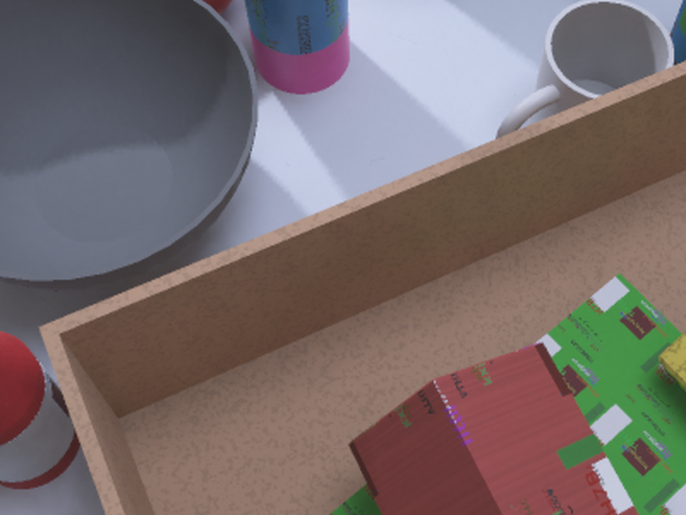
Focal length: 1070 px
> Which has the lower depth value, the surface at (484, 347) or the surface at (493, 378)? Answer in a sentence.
The closer one is the surface at (493, 378).
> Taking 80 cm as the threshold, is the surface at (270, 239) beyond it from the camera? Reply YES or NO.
NO.
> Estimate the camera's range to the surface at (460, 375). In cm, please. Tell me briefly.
Maybe 45.5 cm.
